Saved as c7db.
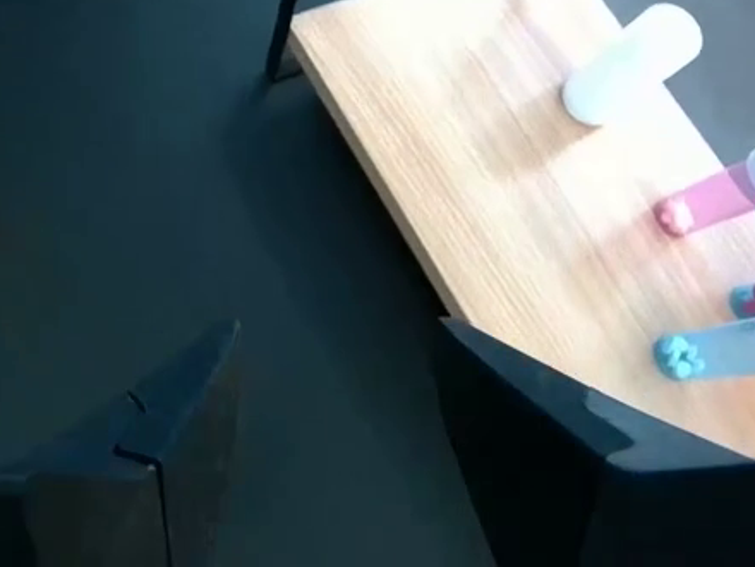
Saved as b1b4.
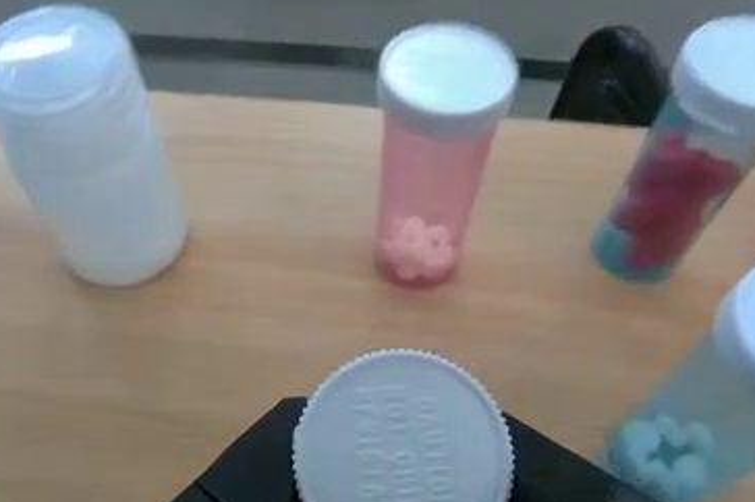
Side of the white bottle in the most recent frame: left.
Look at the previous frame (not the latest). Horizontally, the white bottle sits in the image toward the right.
